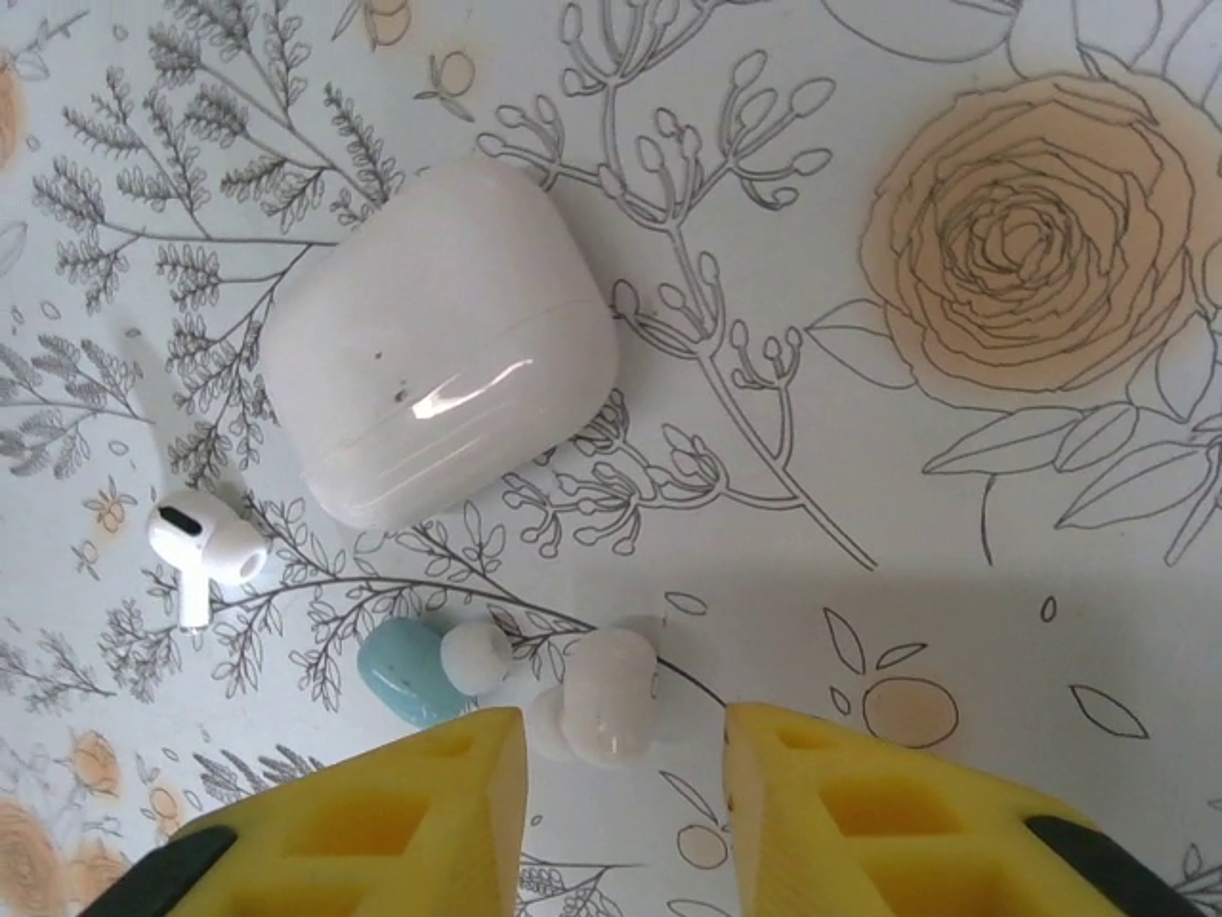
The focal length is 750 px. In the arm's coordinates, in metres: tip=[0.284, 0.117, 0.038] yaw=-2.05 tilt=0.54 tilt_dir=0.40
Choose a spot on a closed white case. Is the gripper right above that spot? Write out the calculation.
Closed white case: at (438, 365)
Spot straight below the gripper: (696, 664)
Offset right in the picture: about -0.030 m
Offset up in the picture: about 0.047 m
Picture right, in the arm's axes = (cos(yaw), sin(yaw)) = (cos(-2.05), sin(-2.05)) = (-0.461, -0.887)
Picture up, in the arm's axes = (-sin(yaw), cos(yaw)) = (0.887, -0.461)
Move = offset right * picture right + offset up * picture up = -0.030 * (-0.461, -0.887) + 0.047 * (0.887, -0.461) = (0.056, 0.005) m
Goal = tip + move = (0.284, 0.117) + (0.056, 0.005) = (0.340, 0.122) m
Distance to move = sqrt(0.056^2 + 0.005^2) = 0.056 m
Lined up (within 0.02 m)? 0.056 >= 0.02, so no
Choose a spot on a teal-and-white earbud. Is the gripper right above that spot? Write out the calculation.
Teal-and-white earbud: at (430, 665)
Spot straight below the gripper: (696, 664)
Offset right in the picture: about -0.045 m
Offset up in the picture: about -0.003 m
Picture right, in the arm's axes = (cos(yaw), sin(yaw)) = (cos(-2.05), sin(-2.05)) = (-0.461, -0.887)
Picture up, in the arm's axes = (-sin(yaw), cos(yaw)) = (0.887, -0.461)
Move = offset right * picture right + offset up * picture up = -0.045 * (-0.461, -0.887) + (-0.003) * (0.887, -0.461) = (0.018, 0.041) m
Goal = tip + move = (0.284, 0.117) + (0.018, 0.041) = (0.302, 0.158) m
Distance to move = sqrt(0.018^2 + 0.041^2) = 0.045 m
Lined up (within 0.02 m)? 0.045 >= 0.02, so no
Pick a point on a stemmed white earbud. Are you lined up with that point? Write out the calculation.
Stemmed white earbud: at (205, 551)
Spot straight below the gripper: (696, 664)
Offset right in the picture: about -0.097 m
Offset up in the picture: about 0.013 m
Picture right, in the arm's axes = (cos(yaw), sin(yaw)) = (cos(-2.05), sin(-2.05)) = (-0.461, -0.887)
Picture up, in the arm's axes = (-sin(yaw), cos(yaw)) = (0.887, -0.461)
Move = offset right * picture right + offset up * picture up = -0.097 * (-0.461, -0.887) + 0.013 * (0.887, -0.461) = (0.056, 0.080) m
Goal = tip + move = (0.284, 0.117) + (0.056, 0.080) = (0.340, 0.197) m
Distance to move = sqrt(0.056^2 + 0.080^2) = 0.098 m
Lined up (within 0.02 m)? 0.098 >= 0.02, so no
